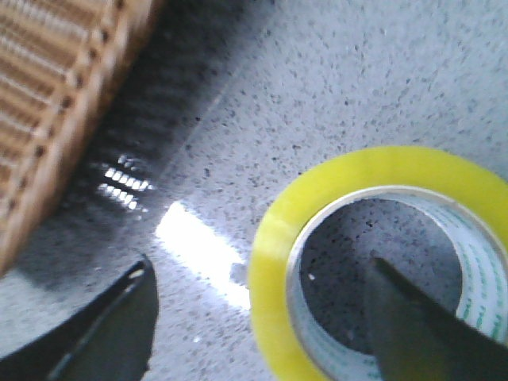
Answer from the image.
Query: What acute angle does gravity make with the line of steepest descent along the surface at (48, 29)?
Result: 88 degrees
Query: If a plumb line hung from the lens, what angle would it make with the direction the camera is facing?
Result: 10 degrees
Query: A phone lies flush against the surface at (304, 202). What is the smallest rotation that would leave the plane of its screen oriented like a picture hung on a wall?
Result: 85 degrees
